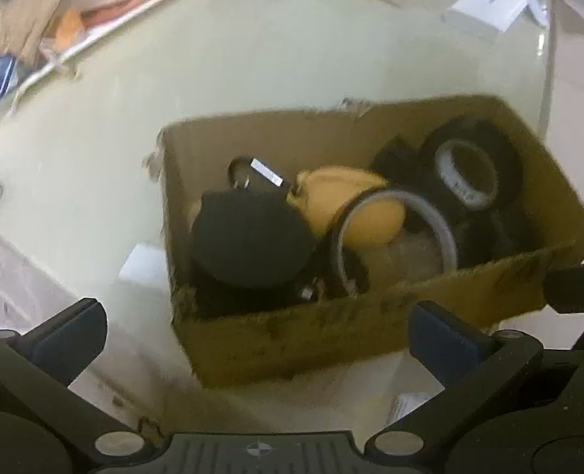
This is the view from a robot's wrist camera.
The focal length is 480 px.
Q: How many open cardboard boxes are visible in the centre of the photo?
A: One box.
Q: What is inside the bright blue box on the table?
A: The box is brown, not blue; it holds assorted dark items, a ring and a yellow-orange object.
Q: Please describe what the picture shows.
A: The picture shows an open brown cardboard container holding several dark objects, a ring-shaped item and a yellow-orange object on a pale surface, with dark gripper parts in the foreground.
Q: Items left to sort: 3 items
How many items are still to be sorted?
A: 3 items.
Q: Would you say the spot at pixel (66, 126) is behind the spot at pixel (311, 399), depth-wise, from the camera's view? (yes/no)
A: yes
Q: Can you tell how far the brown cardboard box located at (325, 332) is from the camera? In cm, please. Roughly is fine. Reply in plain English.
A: 22 centimetres or so.
